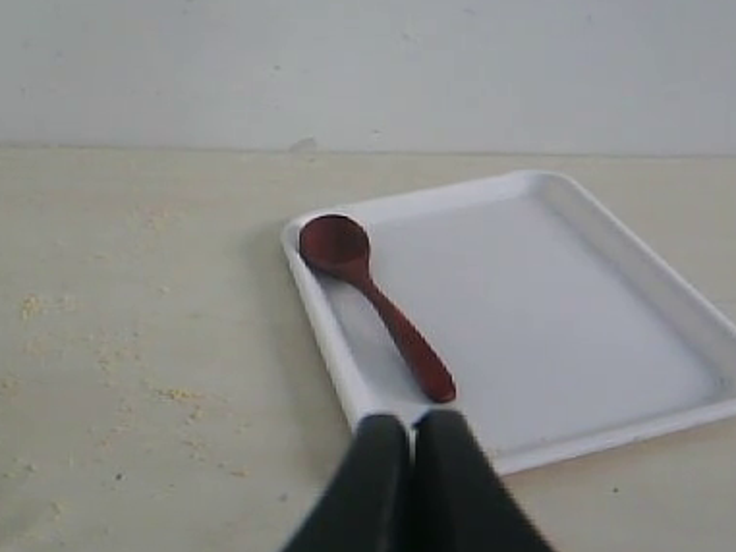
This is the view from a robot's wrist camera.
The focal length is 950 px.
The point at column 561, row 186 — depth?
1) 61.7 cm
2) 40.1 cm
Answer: 1
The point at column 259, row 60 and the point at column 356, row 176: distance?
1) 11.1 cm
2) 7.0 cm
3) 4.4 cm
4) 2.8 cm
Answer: 1
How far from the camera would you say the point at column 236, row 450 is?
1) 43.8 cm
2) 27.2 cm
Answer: 1
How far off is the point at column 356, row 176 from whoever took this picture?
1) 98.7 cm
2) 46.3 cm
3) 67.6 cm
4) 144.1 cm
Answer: 3
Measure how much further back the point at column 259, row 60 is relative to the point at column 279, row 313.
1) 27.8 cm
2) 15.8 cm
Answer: 2
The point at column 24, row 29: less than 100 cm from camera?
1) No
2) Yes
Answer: 2
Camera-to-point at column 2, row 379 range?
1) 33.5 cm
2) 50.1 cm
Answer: 2
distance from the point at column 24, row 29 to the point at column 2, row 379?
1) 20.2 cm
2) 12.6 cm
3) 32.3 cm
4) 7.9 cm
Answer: 3
